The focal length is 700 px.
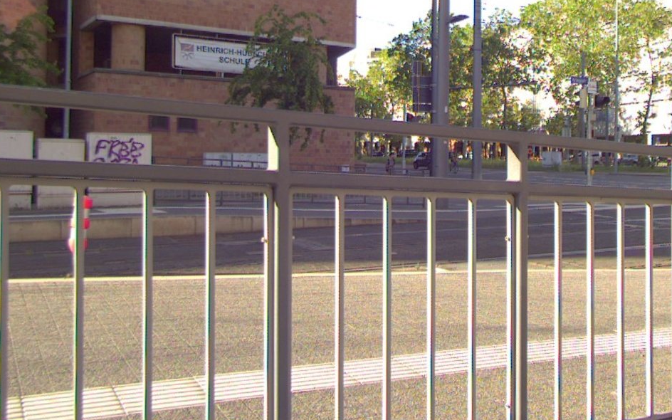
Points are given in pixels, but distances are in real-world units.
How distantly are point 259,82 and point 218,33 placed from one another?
6.17m

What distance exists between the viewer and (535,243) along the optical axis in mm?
10151

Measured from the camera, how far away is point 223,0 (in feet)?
100

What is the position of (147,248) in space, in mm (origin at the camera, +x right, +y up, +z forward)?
(-2467, -464, 9482)

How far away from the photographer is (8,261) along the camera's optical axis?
851 centimetres

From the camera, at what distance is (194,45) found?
30.3m

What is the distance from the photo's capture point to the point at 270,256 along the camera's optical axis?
8915 millimetres

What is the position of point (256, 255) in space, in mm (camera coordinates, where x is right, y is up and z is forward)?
(-972, -538, 8861)

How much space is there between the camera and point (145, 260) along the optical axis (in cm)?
859

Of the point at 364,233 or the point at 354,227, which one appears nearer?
the point at 364,233

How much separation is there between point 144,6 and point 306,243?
862 inches

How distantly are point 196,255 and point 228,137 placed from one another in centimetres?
2272

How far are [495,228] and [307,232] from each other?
3.24 metres

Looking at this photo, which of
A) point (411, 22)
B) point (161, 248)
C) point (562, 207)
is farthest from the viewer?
point (411, 22)

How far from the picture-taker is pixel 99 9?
92.1ft

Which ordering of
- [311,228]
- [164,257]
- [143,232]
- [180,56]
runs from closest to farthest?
[164,257]
[143,232]
[311,228]
[180,56]

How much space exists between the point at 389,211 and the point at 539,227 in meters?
3.06

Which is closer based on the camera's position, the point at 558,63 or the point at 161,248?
the point at 161,248

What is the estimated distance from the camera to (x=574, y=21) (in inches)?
2616

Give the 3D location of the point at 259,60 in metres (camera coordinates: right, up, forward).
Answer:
(-2.84, 5.38, 26.01)

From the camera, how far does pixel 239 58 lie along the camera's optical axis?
31.4 meters

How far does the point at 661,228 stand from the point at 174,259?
8.27 m

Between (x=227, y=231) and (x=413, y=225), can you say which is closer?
(x=227, y=231)
